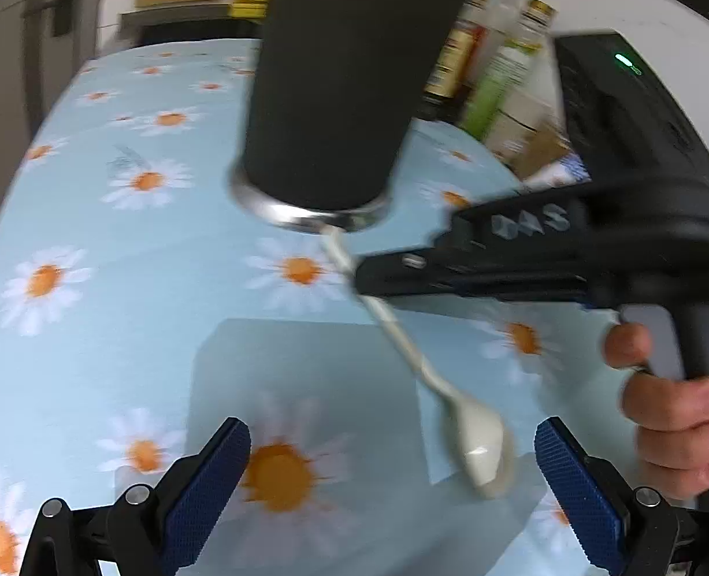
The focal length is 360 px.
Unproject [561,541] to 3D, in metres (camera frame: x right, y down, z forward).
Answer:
(0.091, 0.114, 0.110)

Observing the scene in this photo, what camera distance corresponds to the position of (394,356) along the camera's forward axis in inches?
6.35

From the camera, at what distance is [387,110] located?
0.169m

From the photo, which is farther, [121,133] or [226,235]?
[121,133]

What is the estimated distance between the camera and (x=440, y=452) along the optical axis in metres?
0.133

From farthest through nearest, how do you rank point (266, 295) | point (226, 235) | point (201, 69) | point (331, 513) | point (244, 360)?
point (201, 69) > point (226, 235) > point (266, 295) > point (244, 360) > point (331, 513)

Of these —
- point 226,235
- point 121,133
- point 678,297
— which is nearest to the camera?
point 678,297

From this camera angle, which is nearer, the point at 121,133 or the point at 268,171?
the point at 268,171

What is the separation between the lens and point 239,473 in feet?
0.318

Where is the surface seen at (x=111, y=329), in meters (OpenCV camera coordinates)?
(-0.110, 0.015, 0.133)

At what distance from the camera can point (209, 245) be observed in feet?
0.587

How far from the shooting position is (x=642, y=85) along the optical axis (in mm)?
75

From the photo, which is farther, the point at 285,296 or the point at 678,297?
the point at 285,296

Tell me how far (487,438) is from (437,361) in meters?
0.047

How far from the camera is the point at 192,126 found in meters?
0.263

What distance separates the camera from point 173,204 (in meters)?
0.194

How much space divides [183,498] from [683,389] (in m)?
0.148

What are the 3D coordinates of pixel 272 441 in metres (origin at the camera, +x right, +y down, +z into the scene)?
(-0.032, 0.056, 0.122)

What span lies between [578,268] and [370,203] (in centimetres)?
15.0

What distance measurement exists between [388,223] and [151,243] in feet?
0.475

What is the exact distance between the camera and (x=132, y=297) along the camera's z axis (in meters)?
0.146

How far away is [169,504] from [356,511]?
0.072 m
